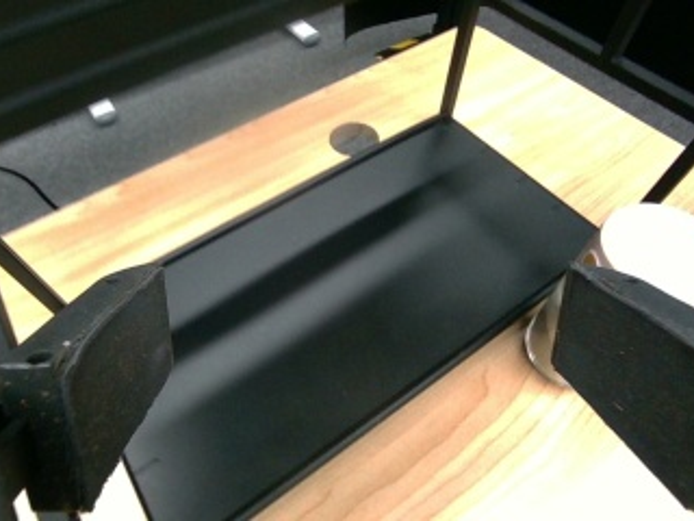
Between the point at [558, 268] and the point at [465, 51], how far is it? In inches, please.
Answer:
7.5 inches.
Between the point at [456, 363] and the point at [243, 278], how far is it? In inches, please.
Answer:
6.5 inches.
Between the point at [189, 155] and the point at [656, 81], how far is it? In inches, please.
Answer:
14.5 inches.
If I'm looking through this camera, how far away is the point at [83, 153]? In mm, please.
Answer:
1503 millimeters.
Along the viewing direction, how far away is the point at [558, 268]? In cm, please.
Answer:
37.1 centimeters.
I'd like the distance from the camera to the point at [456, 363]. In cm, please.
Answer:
32.1 centimeters.
